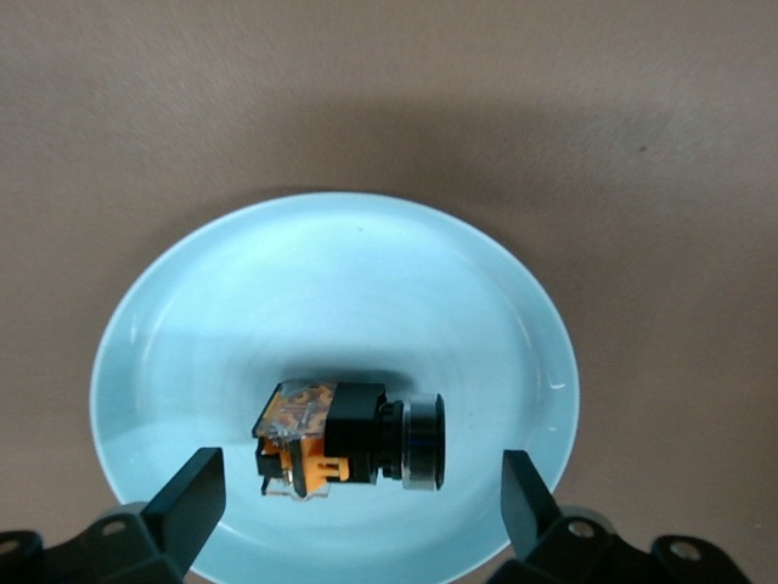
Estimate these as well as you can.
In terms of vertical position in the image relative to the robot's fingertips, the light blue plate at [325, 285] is further up.
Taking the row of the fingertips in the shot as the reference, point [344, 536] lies below it.
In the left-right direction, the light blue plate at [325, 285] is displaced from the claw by 1.5 centimetres left.
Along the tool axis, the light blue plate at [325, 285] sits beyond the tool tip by 1.9 centimetres.
